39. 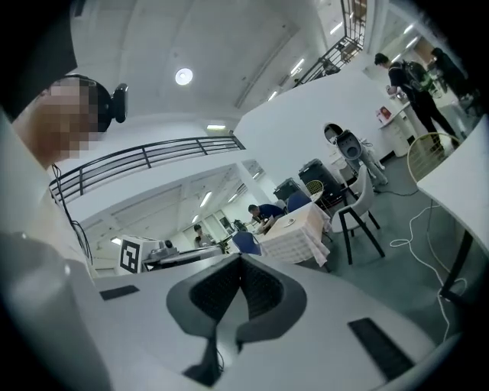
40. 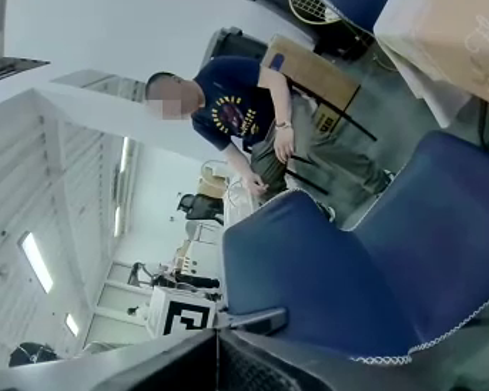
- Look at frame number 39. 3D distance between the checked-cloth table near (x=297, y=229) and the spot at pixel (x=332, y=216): 1.4 meters.
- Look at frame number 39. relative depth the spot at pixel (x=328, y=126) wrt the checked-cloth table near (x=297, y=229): 1.1 meters.
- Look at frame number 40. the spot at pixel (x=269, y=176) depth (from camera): 1.2 meters.
